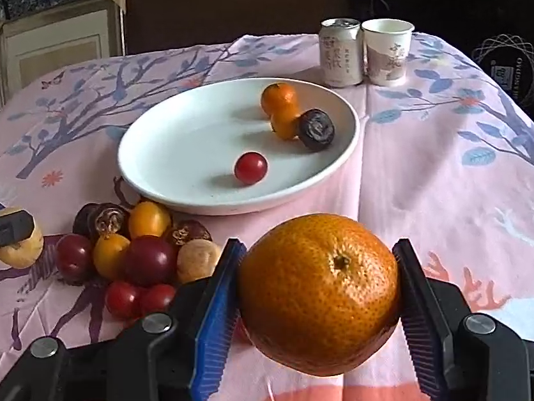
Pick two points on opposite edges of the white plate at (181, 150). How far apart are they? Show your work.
Actual size ≈ 24.7 cm
Edges: (118, 166), (358, 126)
Size in the image = √((358 − 118)² + (166 − 126)²) = 243 px
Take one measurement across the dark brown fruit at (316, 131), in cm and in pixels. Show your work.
Actual size ≈ 4.4 cm
Edges: (316, 109), (316, 151)
Size in the image = 151 − 109 = 42 px
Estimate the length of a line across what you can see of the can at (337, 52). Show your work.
Actual size ≈ 6.0 cm
Edges: (319, 54), (362, 51)
Size in the image = √((362 − 319)² + (54 − 51)²) = 43 px
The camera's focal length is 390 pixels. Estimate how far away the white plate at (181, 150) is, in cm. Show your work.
Distance from the camera = focal length × actual size / size in the image = 390 × 24.7 / 243 = 39.6 cm
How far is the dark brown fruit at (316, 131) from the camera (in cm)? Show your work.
Distance from the camera = focal length × actual size / size in the image = 390 × 4.4 / 42 = 40.9 cm
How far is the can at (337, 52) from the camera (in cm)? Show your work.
Distance from the camera = focal length × actual size / size in the image = 390 × 6.0 / 43 = 54.4 cm
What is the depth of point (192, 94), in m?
0.49
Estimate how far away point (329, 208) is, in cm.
34.4
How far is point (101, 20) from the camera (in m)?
1.18
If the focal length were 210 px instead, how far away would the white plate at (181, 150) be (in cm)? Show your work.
Distance from the camera = focal length × actual size / size in the image = 210 × 24.7 / 243 = 21.3 cm
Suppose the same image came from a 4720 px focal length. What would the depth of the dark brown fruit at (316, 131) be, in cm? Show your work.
Distance from the camera = focal length × actual size / size in the image = 4720 × 4.4 / 42 = 494.5 cm
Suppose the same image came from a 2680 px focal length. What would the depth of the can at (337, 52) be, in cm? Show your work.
Distance from the camera = focal length × actual size / size in the image = 2680 × 6.0 / 43 = 374.0 cm
